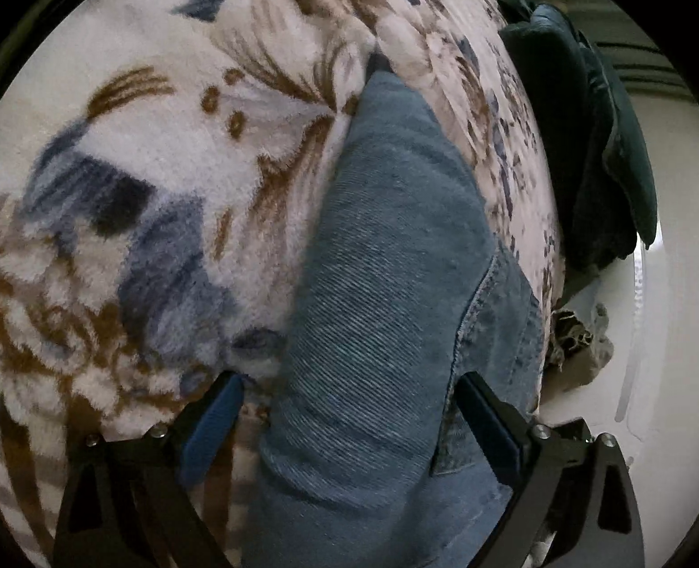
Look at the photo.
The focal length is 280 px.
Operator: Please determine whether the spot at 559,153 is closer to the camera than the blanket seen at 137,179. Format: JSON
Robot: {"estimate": false}
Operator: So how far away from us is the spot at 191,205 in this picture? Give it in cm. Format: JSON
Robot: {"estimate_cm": 7.2}
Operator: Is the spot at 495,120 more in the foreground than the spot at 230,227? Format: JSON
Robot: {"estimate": false}
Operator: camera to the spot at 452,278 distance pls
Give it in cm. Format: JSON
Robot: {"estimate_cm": 9.9}
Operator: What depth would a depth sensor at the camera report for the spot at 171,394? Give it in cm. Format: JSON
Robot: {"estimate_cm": 7.0}
